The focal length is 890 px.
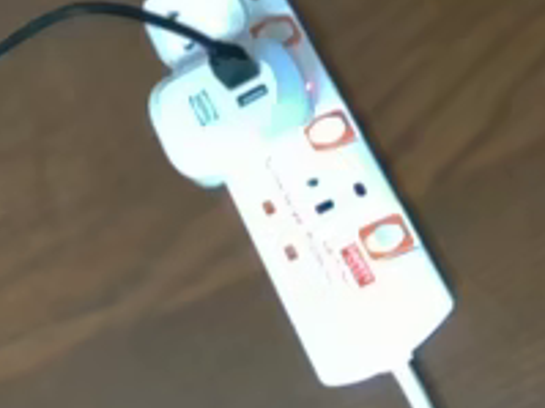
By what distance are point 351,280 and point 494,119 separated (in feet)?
0.350

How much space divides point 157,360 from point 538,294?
0.175 m

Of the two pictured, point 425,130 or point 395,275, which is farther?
point 425,130

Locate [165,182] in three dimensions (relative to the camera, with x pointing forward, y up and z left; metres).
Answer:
(0.450, 0.011, 0.055)

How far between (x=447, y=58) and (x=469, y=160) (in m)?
0.052

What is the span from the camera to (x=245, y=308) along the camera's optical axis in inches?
17.03

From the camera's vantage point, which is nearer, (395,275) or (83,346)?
(395,275)

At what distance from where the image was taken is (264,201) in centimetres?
41.4

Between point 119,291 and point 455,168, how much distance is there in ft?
0.564

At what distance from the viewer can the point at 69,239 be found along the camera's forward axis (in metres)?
0.451

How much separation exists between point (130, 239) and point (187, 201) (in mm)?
35

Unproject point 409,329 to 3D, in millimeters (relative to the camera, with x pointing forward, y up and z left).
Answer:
(396, -52, -56)

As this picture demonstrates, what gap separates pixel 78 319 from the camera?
44.2cm

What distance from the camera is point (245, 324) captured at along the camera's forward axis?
43.1 centimetres

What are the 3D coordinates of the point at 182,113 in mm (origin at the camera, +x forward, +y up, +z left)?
(391, 40, 41)

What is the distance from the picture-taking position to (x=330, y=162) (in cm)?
41.3

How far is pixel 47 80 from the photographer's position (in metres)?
0.472

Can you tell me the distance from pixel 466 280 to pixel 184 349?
0.438 ft

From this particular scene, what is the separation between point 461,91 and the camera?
0.439 m

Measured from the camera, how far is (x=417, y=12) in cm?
45.0
